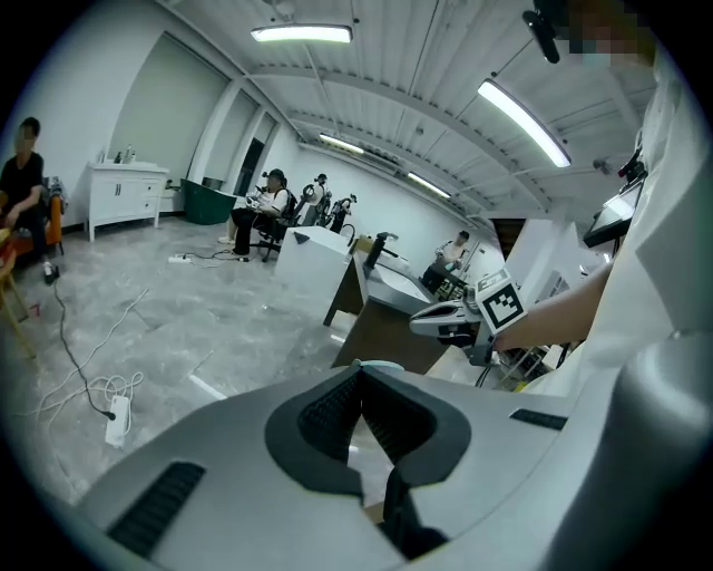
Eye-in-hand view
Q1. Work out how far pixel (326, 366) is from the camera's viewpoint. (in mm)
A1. about 1062 mm

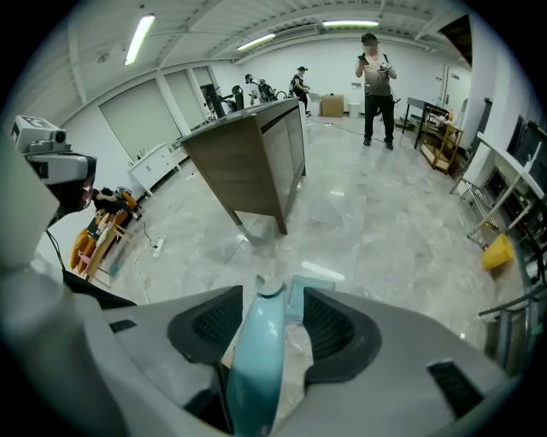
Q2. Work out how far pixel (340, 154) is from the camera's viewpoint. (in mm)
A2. about 1426 mm

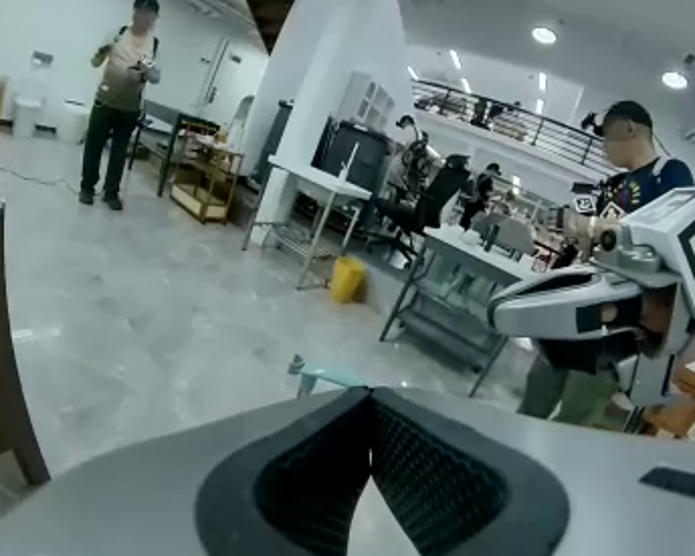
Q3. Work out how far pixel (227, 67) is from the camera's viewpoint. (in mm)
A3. about 4293 mm

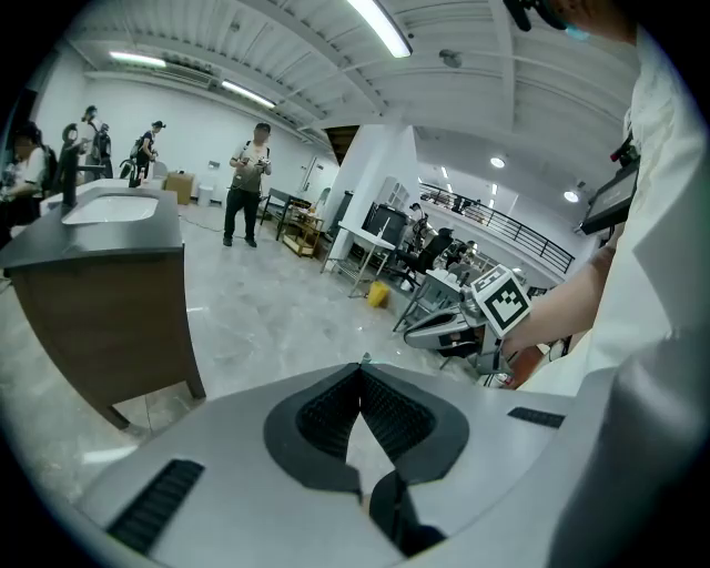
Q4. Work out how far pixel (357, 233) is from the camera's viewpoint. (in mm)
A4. about 1996 mm

